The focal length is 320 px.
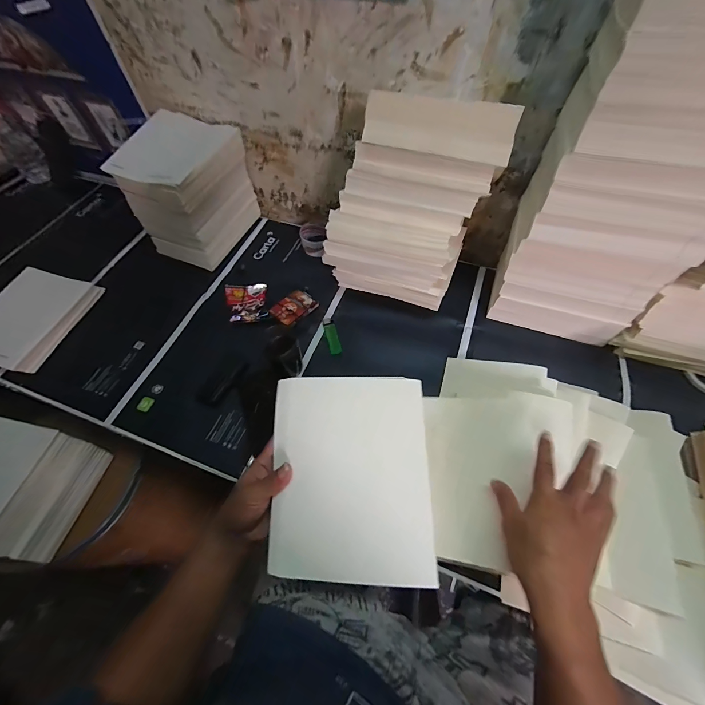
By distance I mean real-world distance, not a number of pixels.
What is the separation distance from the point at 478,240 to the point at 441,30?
13.88 inches

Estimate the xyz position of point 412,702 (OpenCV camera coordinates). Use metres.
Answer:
(0.070, 0.405, 0.378)

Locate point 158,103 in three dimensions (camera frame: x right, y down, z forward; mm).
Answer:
(-423, -544, 694)

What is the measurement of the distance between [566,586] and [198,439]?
0.54 m

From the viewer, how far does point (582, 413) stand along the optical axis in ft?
1.61

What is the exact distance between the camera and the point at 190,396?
60.0cm

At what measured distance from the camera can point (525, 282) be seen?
549mm

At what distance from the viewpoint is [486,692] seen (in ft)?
1.34

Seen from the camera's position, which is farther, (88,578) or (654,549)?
(88,578)

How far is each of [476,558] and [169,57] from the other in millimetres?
1001

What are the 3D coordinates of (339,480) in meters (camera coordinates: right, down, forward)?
(-0.015, 0.149, 0.378)

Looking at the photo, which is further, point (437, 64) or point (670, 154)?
point (437, 64)

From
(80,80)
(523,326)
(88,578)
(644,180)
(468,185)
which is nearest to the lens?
(644,180)

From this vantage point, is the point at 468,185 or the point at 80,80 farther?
the point at 80,80

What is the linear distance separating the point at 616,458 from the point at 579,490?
16.7 cm

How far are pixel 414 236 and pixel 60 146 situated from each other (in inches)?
43.64

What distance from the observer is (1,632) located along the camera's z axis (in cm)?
111.0

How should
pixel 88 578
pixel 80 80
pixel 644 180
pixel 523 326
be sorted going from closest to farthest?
pixel 644 180 → pixel 523 326 → pixel 80 80 → pixel 88 578

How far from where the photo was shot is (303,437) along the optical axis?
38.7 centimetres

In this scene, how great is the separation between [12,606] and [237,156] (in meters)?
1.67

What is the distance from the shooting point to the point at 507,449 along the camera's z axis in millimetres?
439

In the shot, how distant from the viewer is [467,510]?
1.426 feet

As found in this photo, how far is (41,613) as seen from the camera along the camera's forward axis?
1151 millimetres
